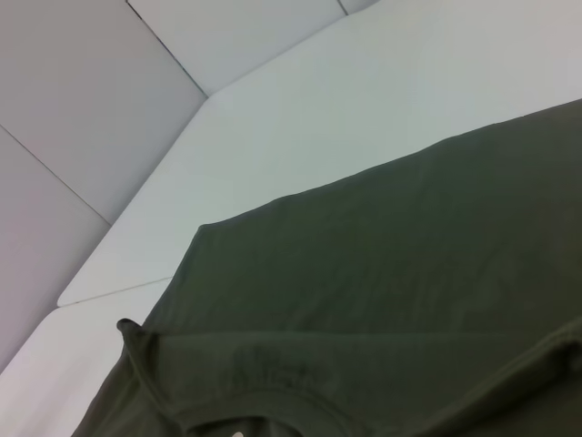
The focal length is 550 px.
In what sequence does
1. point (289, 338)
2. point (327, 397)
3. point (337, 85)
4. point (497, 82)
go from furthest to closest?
point (337, 85)
point (497, 82)
point (289, 338)
point (327, 397)

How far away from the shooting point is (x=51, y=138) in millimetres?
970

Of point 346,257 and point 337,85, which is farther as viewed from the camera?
point 337,85

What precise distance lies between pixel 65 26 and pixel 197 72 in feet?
0.94

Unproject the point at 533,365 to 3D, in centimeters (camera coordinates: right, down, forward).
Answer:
(11.6, 7.1, 27.3)

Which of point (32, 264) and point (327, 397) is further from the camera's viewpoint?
point (32, 264)

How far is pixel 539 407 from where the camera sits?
0.26 m

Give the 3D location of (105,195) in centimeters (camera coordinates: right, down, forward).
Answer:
(-35.5, -4.5, 102.9)

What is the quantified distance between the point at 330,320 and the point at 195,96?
938 millimetres

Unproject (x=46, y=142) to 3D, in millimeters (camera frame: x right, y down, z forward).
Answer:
(-431, -134, 963)

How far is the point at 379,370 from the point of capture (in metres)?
0.35

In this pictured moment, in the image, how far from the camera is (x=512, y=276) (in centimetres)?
33.4

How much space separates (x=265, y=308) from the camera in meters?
0.49

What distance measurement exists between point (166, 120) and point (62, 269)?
1.302 feet

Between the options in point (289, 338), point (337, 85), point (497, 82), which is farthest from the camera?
point (337, 85)

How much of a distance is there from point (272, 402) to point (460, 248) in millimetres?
170

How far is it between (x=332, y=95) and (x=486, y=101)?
30.4cm

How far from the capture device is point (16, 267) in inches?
34.69

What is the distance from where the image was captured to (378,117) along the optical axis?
62.6cm

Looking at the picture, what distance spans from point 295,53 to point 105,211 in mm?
465

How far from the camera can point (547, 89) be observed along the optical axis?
1.502 ft

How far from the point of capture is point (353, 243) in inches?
18.64

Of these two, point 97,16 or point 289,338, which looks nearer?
point 289,338
